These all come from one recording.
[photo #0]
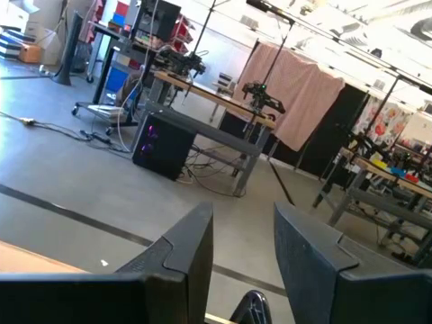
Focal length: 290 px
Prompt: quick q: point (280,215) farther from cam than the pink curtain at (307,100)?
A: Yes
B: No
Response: B

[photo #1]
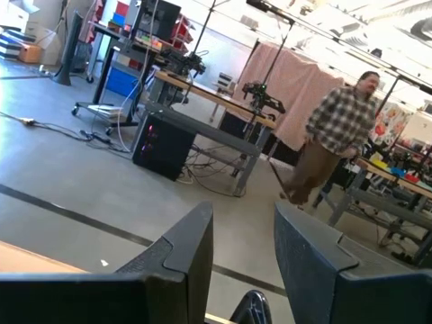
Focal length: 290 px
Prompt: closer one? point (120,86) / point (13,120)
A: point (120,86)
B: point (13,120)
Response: B

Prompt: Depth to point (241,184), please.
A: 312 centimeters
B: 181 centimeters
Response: A

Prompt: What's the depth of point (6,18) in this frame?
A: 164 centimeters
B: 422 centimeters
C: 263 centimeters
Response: B

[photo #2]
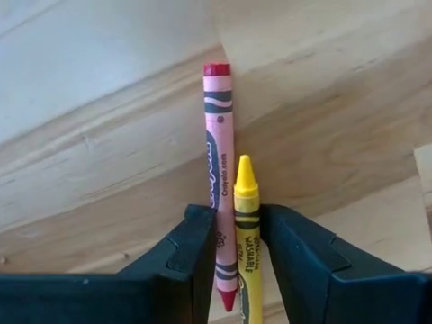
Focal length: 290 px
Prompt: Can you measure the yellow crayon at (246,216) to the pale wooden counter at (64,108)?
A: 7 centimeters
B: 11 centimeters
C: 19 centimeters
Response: A

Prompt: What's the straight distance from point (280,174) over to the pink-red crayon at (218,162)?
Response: 2 centimeters

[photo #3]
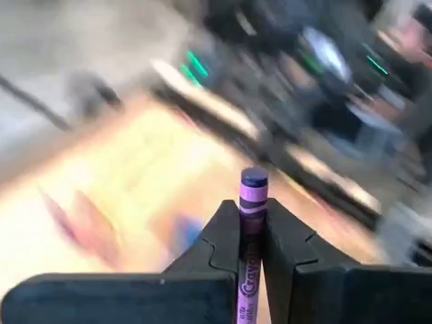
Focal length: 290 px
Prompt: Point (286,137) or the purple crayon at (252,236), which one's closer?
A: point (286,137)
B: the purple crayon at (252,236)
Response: B

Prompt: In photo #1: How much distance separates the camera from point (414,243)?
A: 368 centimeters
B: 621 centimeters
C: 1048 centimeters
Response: A

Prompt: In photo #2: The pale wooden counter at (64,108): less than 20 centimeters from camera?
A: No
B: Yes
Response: B

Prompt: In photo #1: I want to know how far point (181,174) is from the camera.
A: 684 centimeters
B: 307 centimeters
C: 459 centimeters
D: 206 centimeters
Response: B

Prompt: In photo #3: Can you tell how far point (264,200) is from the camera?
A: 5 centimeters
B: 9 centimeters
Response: B

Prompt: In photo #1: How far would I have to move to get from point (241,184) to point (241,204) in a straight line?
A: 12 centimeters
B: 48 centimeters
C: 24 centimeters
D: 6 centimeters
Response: C

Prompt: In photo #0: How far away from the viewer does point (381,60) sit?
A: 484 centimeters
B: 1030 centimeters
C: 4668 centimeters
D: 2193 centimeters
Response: A

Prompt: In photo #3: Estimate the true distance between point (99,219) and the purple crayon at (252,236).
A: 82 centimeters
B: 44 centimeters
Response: B

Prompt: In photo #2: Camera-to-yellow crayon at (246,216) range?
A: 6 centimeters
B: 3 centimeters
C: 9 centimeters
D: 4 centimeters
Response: C

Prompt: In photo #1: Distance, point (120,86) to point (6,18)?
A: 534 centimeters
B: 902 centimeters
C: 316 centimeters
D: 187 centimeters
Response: D

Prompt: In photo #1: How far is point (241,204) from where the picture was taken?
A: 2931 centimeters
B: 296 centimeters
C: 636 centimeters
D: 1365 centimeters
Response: B

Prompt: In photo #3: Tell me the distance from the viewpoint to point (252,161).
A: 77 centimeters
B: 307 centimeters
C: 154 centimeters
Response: A

